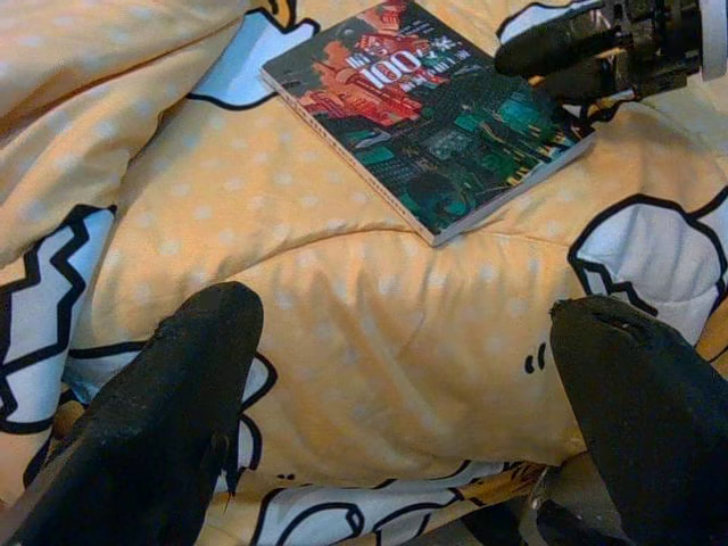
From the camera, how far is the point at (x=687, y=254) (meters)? 0.279 meters.
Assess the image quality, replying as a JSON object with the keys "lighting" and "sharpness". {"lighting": "dim and uneven", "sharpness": "slightly soft and grainy"}
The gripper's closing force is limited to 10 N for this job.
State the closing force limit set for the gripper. 10 N
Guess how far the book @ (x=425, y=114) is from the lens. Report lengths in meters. 0.307 meters.
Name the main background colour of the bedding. The bedding is mainly a yellow-orange colour.
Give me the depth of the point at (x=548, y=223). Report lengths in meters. 0.271 meters.
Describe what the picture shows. A paperback book with a red and dark green cover lies on rumpled, cartoon-patterned bedding, with dark gripper fingers at the bottom and another dark mechanical gripper or hand at the upper right.
